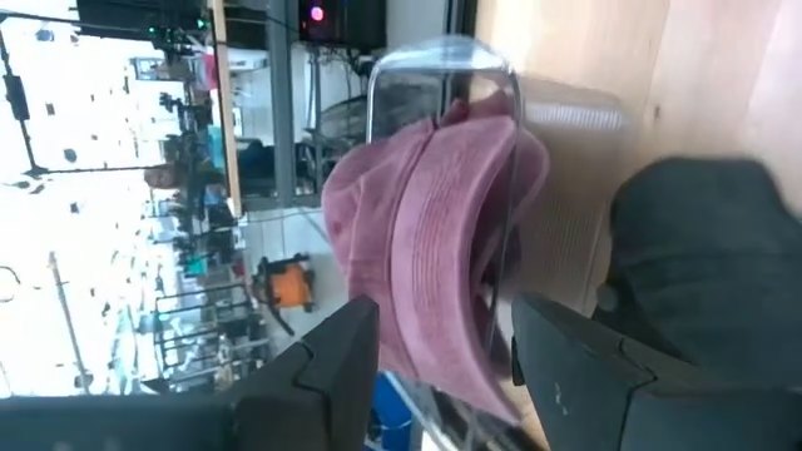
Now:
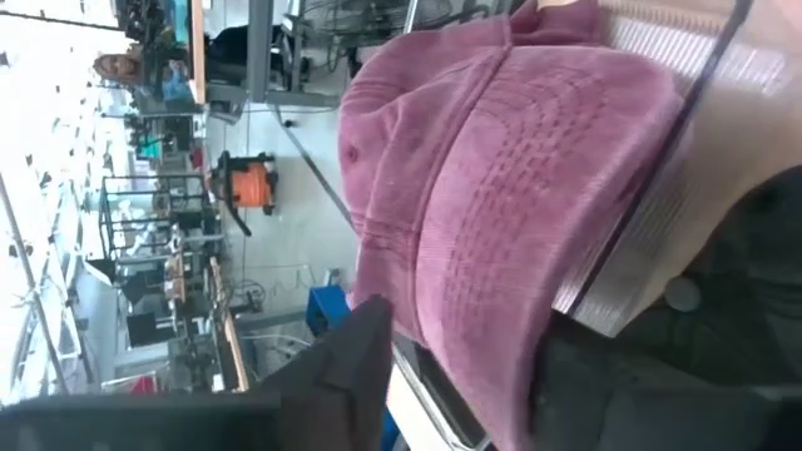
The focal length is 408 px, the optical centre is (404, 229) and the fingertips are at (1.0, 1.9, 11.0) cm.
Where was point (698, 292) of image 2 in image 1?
[616, 292]
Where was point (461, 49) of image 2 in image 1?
[402, 142]
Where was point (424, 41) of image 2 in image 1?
[378, 146]
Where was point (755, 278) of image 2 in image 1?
[624, 266]
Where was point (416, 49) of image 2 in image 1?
[372, 150]
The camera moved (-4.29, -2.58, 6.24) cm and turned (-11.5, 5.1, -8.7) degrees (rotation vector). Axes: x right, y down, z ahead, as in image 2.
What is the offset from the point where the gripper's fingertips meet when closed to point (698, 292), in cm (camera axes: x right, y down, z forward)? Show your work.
Match in image 1: (616, 292)
Lens distortion: small
Corrected for the turn = (616, 292) rotated by (11.5, -5.1, 8.7) degrees = (564, 236)
Disparity in x = 564 - 698 = -134 px
Pixels from centre = 564 - 404 = 160 px
Depth = (focal length * move right - pixels from centre * move ahead) / disparity = (408 * (-4.29) - 160 * 6.24) / (-134) = (-1750.32 - 998.4) / (-134) = -2748.72 / (-134) = 20.5 cm
Right of the camera ≈ 15.0 cm
Down from the camera ≈ 3.2 cm
From the fingertips = (right, down, depth) - fingertips = (15.0, 3.2, 20.5) - (1.0, 1.9, 11.0) = (14.0, 1.3, 9.5) cm
Would the fingertips close on that exact spot? no
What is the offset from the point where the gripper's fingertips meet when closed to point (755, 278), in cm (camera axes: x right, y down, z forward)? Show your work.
Match in image 1: (624, 266)
Lens distortion: small
Corrected for the turn = (624, 266) rotated by (11.5, -5.1, 8.7) degrees = (577, 213)
Disparity in x = 577 - 755 = -178 px
Pixels from centre = 577 - 404 = 173 px
Depth = (focal length * move right - pixels from centre * move ahead) / disparity = (408 * (-4.29) - 173 * 6.24) / (-178) = (-1750.32 - 1079.52) / (-178) = -2829.84 / (-178) = 15.9 cm
Right of the camera ≈ 13.9 cm
Down from the camera ≈ 2.0 cm
From the fingertips = (right, down, depth) - fingertips = (13.9, 2.0, 15.9) - (1.0, 1.9, 11.0) = (12.9, 0.1, 4.9) cm
Would the fingertips close on that exact spot? no
